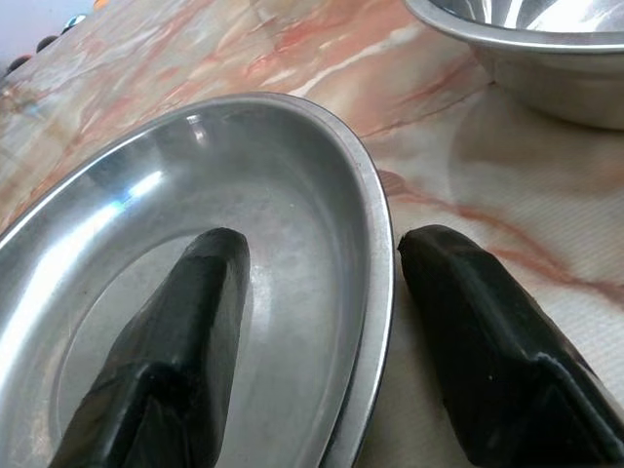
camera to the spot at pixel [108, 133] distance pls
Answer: 306 millimeters
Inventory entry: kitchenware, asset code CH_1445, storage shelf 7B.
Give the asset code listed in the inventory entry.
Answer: CH_1445
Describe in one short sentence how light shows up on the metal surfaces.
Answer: Bright white highlights reflect off the shiny metal.
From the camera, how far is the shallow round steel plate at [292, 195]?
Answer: 148 millimeters
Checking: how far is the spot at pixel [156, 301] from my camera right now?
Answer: 68 millimeters
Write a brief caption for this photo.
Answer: Gripper straddling a metal dish's rim
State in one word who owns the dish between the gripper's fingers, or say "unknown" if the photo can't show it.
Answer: Unknown
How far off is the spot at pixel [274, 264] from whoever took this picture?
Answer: 137 millimeters
